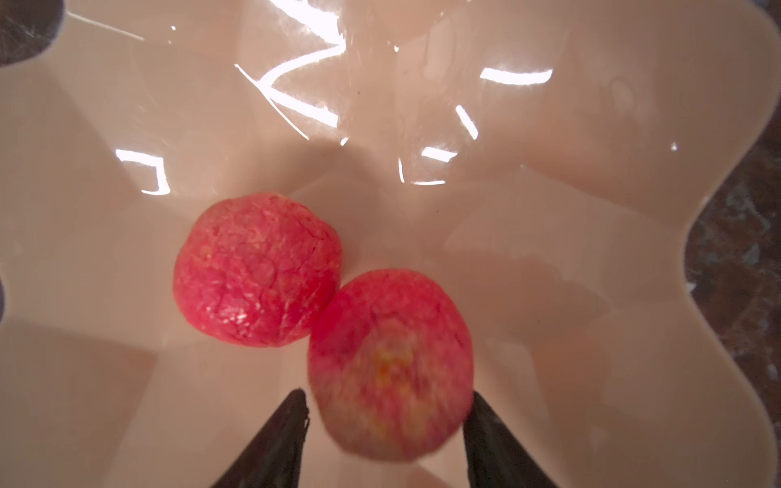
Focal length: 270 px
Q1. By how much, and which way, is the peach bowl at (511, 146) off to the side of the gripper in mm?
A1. right: 48mm

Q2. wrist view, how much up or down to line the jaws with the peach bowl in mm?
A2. up: 73mm

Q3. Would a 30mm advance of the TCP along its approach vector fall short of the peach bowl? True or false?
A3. true

